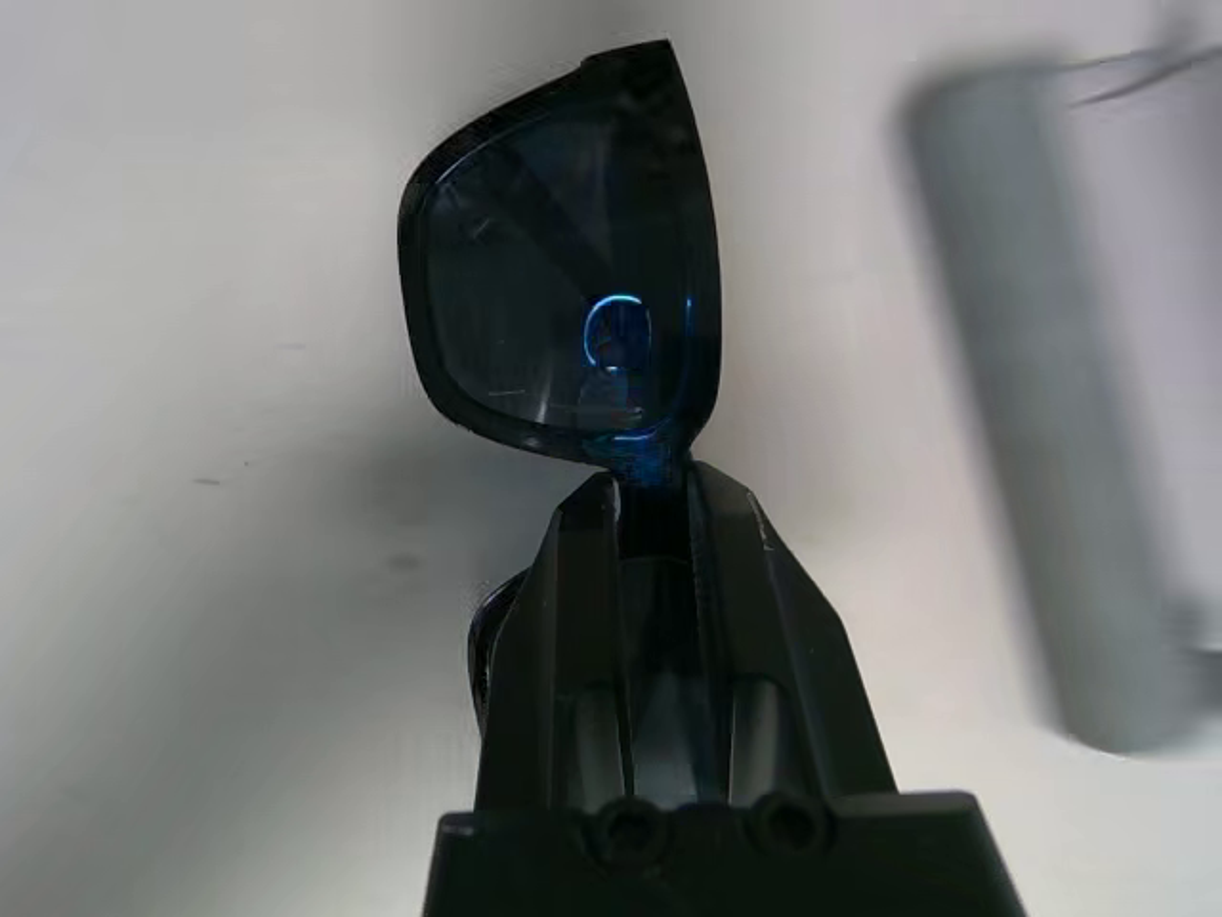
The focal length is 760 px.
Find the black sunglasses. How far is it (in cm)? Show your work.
Position in the image: (564, 266)
Edge pixels: (531, 93), (593, 462)
Apparent span = √((593 - 531)² + (462 - 93)²) = 374 px
True span ≈ 6.0 cm
Distance from the camera = focal length · true span / apparent span = 760 · 6.0 / 374 = 12.2 cm
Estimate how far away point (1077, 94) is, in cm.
19.9
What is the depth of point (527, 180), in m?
0.12
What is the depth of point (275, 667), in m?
0.14
